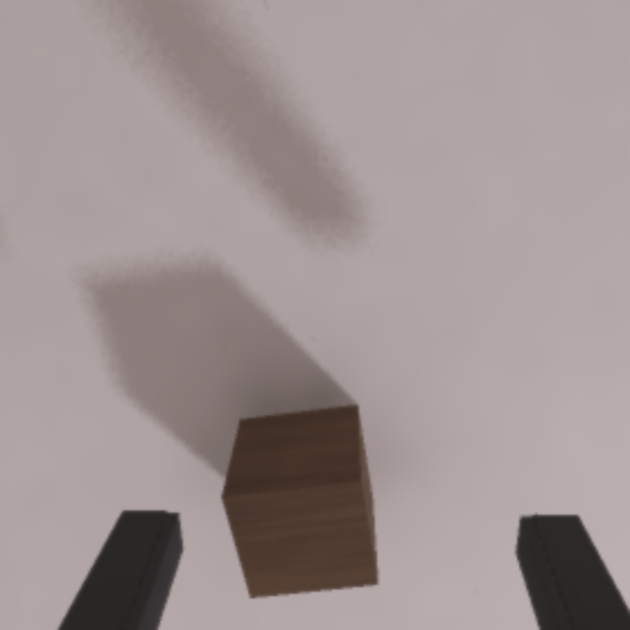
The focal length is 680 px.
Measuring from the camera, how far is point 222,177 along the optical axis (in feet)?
0.504

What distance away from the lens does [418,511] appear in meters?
0.191

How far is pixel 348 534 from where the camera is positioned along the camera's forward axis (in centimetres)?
15.5

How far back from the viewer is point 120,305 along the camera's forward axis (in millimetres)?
168

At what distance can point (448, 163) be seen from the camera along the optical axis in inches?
5.93

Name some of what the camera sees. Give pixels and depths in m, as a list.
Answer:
- cube (301, 502): 0.151 m

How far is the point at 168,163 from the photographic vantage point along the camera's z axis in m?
0.153

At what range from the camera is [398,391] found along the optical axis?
0.175 m

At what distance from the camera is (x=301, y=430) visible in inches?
6.71
